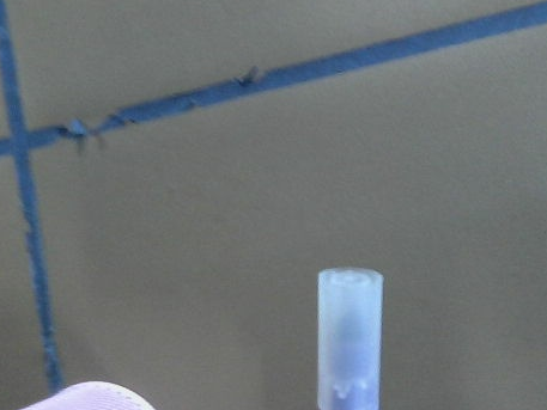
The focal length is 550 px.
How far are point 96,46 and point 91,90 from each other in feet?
0.08

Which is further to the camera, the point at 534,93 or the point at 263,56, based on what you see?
the point at 263,56

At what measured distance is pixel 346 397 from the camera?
137 mm

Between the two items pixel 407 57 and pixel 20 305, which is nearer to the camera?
pixel 407 57

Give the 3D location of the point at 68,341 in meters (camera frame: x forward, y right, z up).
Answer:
(0.289, -0.105, -0.070)

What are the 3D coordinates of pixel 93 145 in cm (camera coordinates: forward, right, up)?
(29.4, -9.4, 3.1)

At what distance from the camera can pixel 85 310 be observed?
0.29m

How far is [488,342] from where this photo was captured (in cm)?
24.2

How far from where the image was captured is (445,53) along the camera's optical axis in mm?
257

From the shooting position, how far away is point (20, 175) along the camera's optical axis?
30.3 centimetres

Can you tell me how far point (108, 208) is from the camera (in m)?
0.29

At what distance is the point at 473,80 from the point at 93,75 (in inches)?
7.56

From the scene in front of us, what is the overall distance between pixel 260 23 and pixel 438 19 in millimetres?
86

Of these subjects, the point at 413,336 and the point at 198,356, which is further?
the point at 198,356

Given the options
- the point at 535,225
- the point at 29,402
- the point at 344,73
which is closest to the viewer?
the point at 535,225

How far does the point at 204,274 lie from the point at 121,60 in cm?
12.0

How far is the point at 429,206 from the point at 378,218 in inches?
0.93

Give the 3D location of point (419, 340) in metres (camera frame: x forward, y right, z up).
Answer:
(0.249, 0.067, -0.062)

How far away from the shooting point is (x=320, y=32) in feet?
0.89

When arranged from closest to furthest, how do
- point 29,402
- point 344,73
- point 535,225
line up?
point 535,225
point 344,73
point 29,402

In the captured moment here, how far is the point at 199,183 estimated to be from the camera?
11.00 inches

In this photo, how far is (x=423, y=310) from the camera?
25.0 centimetres

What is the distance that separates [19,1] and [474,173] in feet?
0.84
